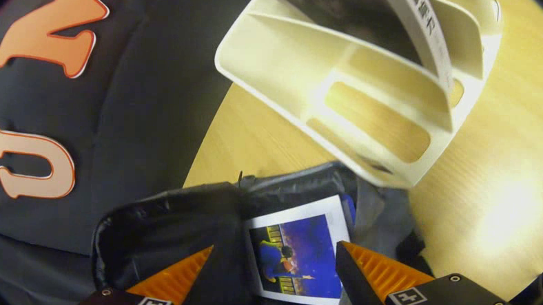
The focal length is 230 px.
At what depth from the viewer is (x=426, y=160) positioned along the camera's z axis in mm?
212

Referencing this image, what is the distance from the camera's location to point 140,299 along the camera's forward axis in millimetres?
62

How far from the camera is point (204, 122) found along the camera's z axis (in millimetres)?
620

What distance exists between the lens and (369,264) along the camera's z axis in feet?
0.340

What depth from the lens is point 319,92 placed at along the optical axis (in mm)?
330

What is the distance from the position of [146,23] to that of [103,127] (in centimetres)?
29.9

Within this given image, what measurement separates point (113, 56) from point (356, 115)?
494 millimetres

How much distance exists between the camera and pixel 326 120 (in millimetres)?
318

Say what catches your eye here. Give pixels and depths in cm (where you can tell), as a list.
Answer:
- bookshelf (377,91): 25.8 cm
- desk (508,133)

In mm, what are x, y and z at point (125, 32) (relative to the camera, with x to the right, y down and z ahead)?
(-308, -294, 322)

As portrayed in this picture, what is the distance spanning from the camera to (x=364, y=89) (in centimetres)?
27.2

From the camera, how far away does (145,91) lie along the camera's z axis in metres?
0.460

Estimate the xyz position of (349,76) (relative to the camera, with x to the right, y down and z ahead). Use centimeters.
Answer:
(11.2, -12.7, 29.0)

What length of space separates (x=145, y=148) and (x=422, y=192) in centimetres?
60.7

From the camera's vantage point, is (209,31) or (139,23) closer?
(139,23)

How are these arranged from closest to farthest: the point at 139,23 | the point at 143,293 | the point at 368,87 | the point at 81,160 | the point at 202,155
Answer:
the point at 143,293
the point at 368,87
the point at 139,23
the point at 81,160
the point at 202,155

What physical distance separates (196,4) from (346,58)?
0.371 meters

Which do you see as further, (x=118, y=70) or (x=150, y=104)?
(x=150, y=104)
